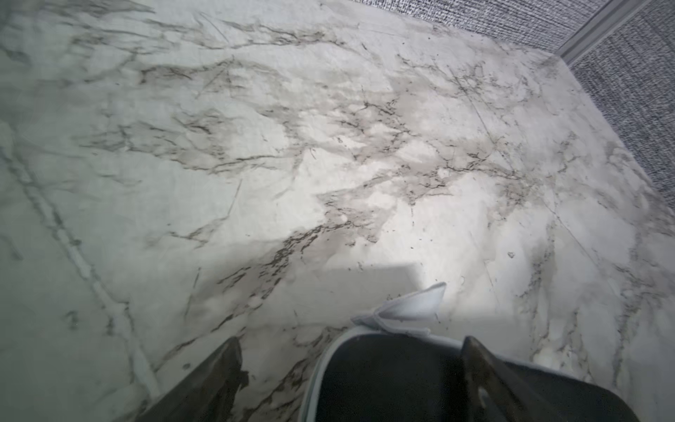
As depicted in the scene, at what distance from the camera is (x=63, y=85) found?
114mm

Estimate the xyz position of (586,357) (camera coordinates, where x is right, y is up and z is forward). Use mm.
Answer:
(187, -103, 182)

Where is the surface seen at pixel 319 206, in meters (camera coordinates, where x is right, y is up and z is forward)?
(-0.015, 0.005, 0.143)

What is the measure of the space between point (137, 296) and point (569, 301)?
0.30m

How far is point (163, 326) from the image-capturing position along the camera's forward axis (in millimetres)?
95

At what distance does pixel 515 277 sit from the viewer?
0.609 feet

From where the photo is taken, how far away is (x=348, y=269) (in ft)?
0.44

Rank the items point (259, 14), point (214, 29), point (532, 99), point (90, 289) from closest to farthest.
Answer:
point (90, 289)
point (214, 29)
point (259, 14)
point (532, 99)

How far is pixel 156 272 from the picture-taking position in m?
0.10

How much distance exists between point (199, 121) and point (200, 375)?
12.1 cm

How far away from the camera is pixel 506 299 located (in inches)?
6.81

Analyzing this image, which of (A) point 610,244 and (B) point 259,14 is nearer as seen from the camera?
(B) point 259,14

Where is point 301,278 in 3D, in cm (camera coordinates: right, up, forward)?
(-2.3, -3.1, 12.3)

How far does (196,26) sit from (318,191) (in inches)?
5.41

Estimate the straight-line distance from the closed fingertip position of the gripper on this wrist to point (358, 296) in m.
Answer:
0.04

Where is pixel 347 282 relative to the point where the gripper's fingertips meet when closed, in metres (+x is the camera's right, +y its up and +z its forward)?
(0.002, 0.015, 0.037)

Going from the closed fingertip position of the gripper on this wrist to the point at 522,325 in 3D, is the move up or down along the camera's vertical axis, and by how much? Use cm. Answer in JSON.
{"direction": "down", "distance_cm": 2.3}

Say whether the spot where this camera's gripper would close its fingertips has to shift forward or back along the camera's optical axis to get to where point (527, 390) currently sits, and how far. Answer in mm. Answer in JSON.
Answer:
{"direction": "back", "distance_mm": 28}

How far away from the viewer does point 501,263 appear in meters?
0.18

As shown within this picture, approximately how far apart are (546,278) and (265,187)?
0.23m

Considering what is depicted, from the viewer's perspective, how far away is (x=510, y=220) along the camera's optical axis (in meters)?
0.21

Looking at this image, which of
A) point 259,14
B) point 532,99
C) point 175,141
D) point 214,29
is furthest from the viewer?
point 532,99

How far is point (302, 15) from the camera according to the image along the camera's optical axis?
8.30 inches

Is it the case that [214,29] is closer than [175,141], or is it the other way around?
[175,141]

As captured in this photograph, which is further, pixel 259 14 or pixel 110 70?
pixel 259 14

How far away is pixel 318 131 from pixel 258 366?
13.5 cm

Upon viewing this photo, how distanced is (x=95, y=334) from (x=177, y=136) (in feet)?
0.29
